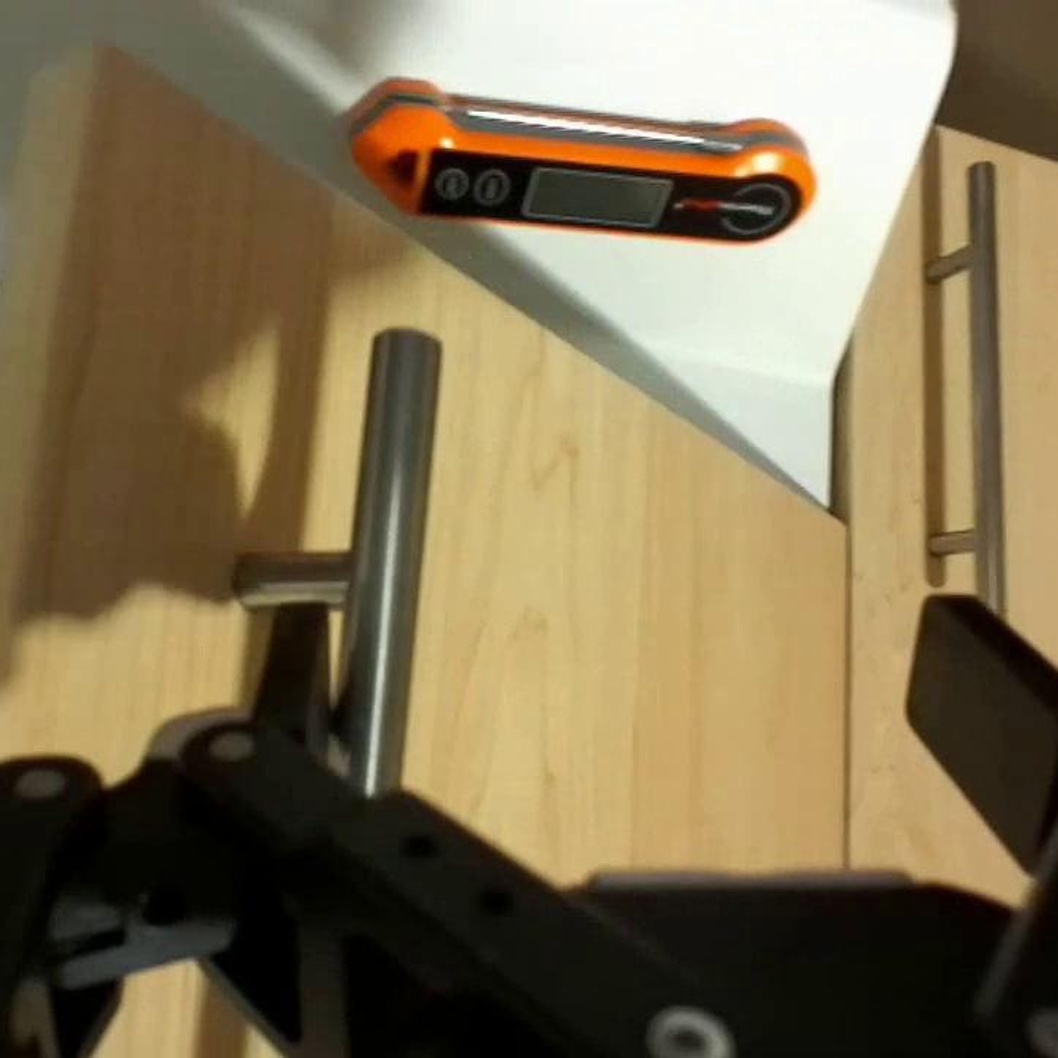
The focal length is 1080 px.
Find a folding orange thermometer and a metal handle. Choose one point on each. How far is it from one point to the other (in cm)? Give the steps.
Folding orange thermometer: at (470, 159), depth ≈ 34.1 cm
Metal handle: at (973, 259), depth ≈ 47.2 cm
Offset across the image ≈ 22.5 cm
Depth offset = 47.2 − 34.1 = 13.1 cm
Distance = √(offset across the image² + depth offset²) = √(22.5² + 13.1²) = 26.0 cm
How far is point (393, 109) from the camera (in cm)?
33.3
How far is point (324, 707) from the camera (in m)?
0.13
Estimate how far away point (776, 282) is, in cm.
42.3
